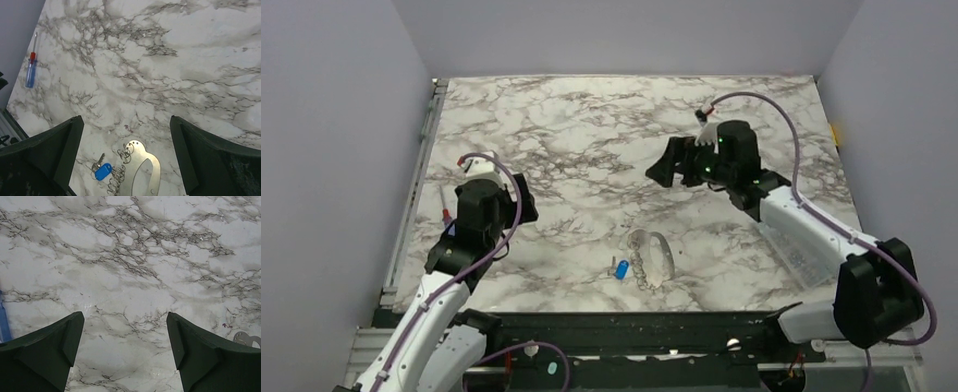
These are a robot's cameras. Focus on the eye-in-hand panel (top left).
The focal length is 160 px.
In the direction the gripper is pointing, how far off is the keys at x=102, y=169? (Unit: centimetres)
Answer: About 2.5 centimetres.
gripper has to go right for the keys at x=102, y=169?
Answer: nope
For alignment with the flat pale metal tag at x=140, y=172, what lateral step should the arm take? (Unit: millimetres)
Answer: 23 millimetres to the right.
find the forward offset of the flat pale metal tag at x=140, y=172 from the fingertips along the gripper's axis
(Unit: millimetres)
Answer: About 8 millimetres, forward only.
